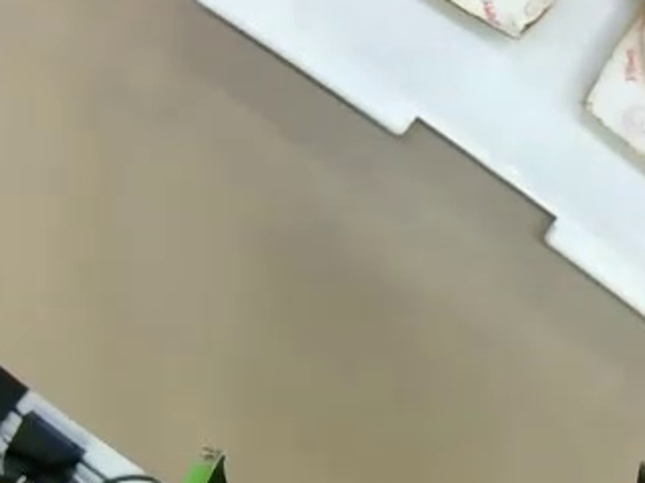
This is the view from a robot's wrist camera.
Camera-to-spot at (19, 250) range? The range from the camera to the spot at (19, 250) is 43.0 cm.
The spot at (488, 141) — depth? Along the camera's viewing axis, the spot at (488, 141) is 40.6 cm out.
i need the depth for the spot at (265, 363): The z-distance from the camera to the spot at (265, 363) is 42.4 cm.
